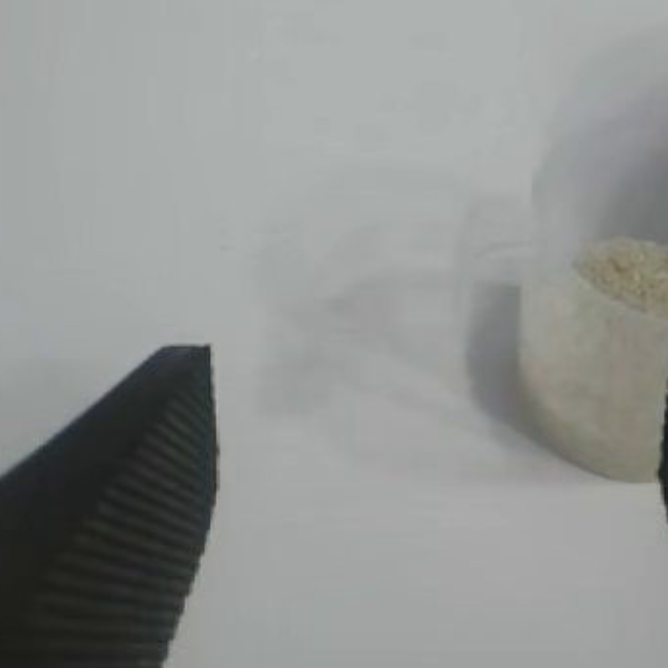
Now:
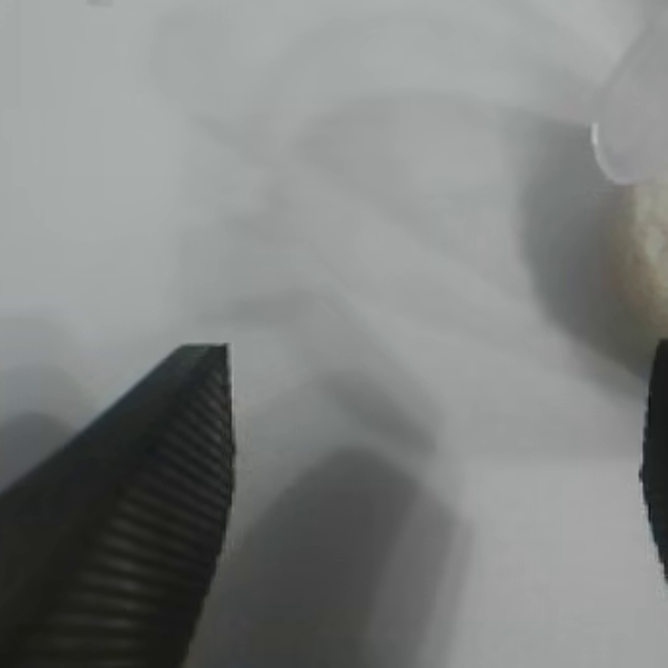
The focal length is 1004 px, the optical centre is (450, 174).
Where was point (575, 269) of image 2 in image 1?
[499, 376]
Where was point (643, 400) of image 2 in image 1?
[532, 452]
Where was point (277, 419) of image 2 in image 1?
[309, 466]
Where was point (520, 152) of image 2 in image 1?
[472, 307]
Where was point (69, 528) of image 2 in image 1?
on the gripper
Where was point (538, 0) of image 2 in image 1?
[497, 209]
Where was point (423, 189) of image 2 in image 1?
[407, 334]
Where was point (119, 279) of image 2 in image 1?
[229, 394]
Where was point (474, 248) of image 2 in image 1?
[435, 367]
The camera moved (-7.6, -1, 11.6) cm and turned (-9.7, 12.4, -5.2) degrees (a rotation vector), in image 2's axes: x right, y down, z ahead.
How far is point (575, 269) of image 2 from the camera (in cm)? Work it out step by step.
Same point in image 1: (499, 376)
Lens distortion: small
With the camera's turn undone = (499, 376) rotated by (9.7, -12.4, 5.2) degrees = (270, 198)
Parallax in x = 270 - 575 = -305 px
Pixels from centre = 270 - 450 = -180 px
Depth = (focal length · move right - pixels from centre · move ahead) / parallax = (1004 · (-7.6) - (-180) · 11.6) / (-305) = (-7630.4 - (-2088)) / (-305) = -5542.4 / (-305) = 18.2 cm
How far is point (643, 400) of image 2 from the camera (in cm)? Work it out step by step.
Same point in image 1: (532, 452)
Lens distortion: small
With the camera's turn undone = (532, 452) rotated by (9.7, -12.4, 5.2) degrees = (297, 273)
Parallax in x = 297 - 643 = -346 px
Pixels from centre = 297 - 450 = -153 px
Depth = (focal length · move right - pixels from centre · move ahead) / parallax = (1004 · (-7.6) - (-153) · 11.6) / (-346) = (-7630.4 - (-1774.8)) / (-346) = -5855.6 / (-346) = 16.9 cm
